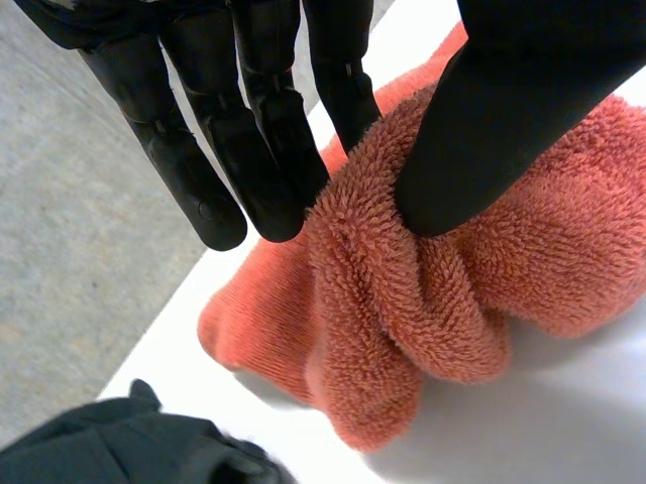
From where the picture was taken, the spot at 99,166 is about 56.4 cm away.
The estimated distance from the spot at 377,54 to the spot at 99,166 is 46.5 cm.
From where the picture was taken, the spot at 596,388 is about 12.8 cm away.
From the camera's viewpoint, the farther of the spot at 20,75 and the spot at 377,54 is the spot at 377,54.
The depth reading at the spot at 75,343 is 55.6 cm.
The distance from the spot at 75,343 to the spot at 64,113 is 32.1 cm.
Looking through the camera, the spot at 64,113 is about 53.9 cm away.
